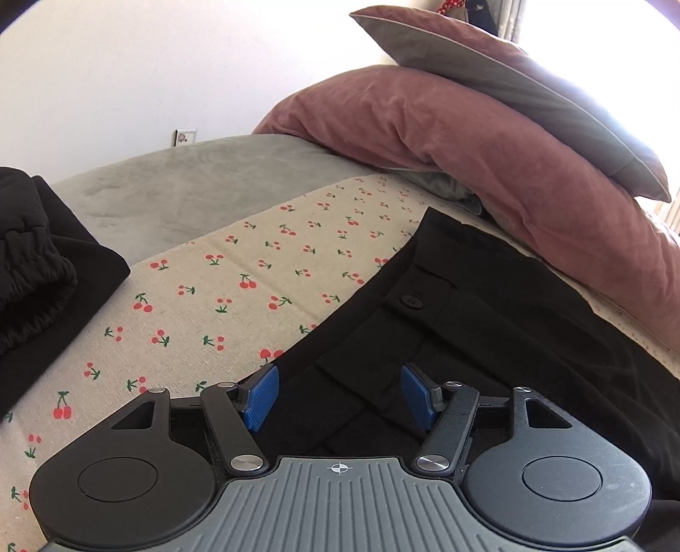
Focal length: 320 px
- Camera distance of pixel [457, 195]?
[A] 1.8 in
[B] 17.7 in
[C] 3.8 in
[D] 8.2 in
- [B]
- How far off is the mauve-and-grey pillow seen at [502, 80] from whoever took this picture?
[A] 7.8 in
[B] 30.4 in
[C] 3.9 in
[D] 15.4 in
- [D]
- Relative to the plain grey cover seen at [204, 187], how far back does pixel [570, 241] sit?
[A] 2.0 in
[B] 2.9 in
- [A]
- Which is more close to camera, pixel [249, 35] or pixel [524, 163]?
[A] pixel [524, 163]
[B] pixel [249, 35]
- [A]
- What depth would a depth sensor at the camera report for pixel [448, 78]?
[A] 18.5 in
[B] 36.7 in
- [A]
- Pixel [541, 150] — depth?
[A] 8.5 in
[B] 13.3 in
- [B]
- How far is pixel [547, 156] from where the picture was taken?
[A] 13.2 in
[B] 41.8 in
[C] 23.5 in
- [A]
